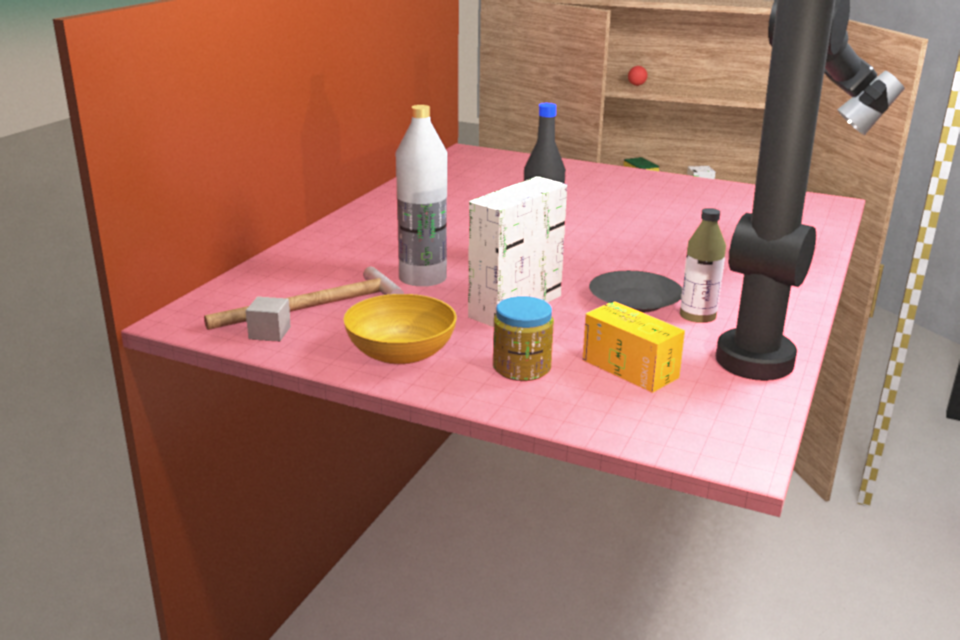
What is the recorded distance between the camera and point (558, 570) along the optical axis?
93.63 inches

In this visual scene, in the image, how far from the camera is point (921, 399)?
316.2 cm

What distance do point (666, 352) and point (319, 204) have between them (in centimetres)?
91.7

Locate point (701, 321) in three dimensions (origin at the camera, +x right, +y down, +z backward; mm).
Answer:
(368, 2, -1589)

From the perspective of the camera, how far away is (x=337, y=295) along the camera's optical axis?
1.628 metres

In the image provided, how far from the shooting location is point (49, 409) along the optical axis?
3.025 meters

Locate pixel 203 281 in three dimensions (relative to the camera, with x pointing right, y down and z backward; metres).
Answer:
(-0.491, -0.068, -1.699)

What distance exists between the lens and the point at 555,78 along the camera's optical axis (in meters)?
2.600

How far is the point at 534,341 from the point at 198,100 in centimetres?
71.2

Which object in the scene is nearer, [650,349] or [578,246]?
[650,349]

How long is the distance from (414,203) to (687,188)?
85.2 centimetres

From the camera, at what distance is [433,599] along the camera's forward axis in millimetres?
2279

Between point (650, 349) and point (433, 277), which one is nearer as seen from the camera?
point (650, 349)

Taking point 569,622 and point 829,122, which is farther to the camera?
point 829,122

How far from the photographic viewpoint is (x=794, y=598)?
2.300m

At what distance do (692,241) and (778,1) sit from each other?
435 millimetres

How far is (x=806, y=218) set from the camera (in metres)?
2.063
